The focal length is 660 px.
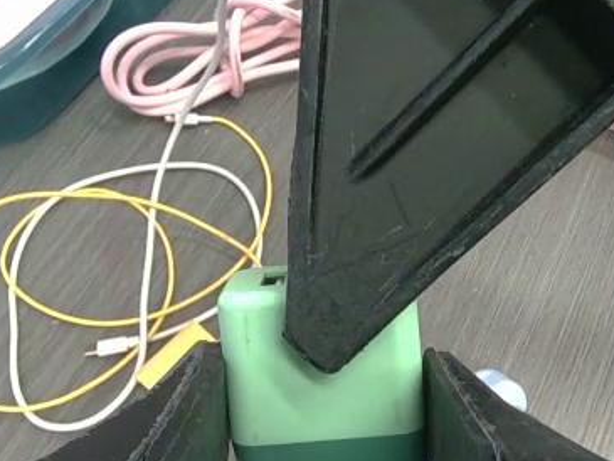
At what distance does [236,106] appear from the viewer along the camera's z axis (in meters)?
0.453

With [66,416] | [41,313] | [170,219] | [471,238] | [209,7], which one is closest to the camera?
[471,238]

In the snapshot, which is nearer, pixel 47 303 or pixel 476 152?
pixel 476 152

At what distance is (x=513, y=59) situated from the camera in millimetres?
114

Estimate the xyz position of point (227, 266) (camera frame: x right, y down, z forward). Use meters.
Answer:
(-0.046, 0.022, 0.393)

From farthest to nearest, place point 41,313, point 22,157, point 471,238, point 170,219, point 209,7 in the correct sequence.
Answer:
point 209,7, point 22,157, point 170,219, point 41,313, point 471,238

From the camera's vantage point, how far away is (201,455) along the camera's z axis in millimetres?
101

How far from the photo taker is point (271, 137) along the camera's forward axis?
440mm

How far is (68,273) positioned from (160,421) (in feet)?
1.059

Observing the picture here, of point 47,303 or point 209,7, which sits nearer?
point 47,303

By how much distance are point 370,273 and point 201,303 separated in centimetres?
27.3

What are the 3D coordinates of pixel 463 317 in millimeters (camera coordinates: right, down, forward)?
(90, 50, 371)

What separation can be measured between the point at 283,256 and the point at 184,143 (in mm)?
107

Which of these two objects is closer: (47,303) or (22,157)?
(47,303)

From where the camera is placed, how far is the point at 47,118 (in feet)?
1.470

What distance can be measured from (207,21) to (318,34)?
406mm

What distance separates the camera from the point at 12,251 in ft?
1.328

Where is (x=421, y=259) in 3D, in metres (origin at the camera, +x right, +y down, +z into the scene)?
(0.020, 0.005, 0.117)

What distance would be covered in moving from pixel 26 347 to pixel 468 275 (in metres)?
0.255

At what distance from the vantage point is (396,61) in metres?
0.118

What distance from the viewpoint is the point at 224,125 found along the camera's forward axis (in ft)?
1.463

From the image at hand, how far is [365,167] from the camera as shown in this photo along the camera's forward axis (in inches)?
4.65

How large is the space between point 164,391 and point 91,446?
24 mm
